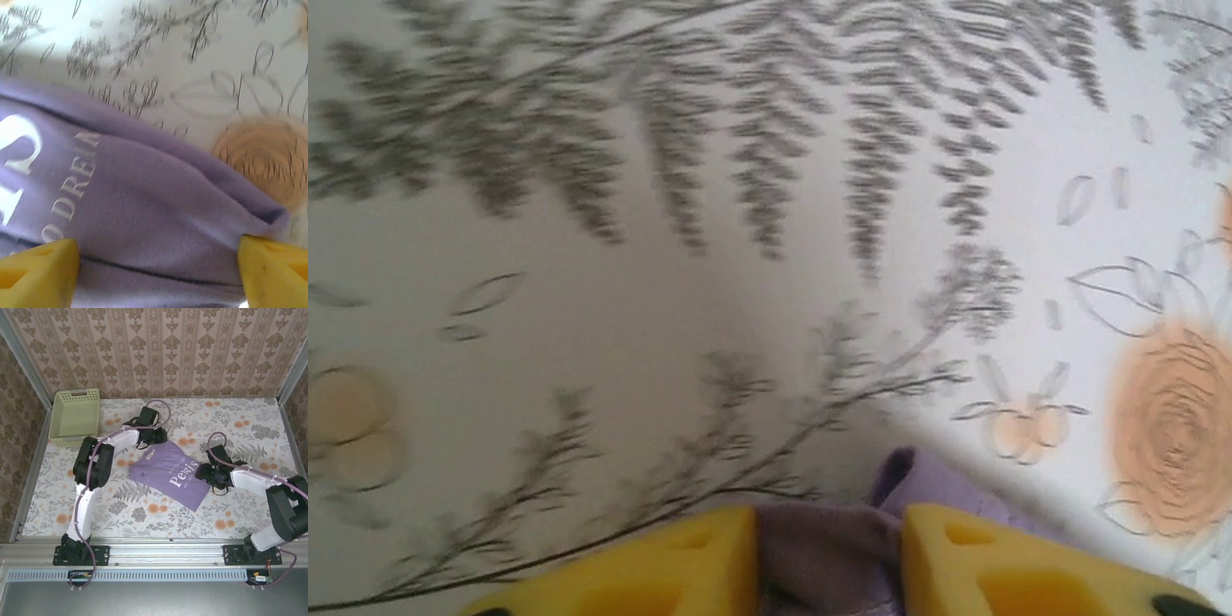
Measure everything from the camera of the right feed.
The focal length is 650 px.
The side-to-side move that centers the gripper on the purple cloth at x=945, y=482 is 2 cm right.
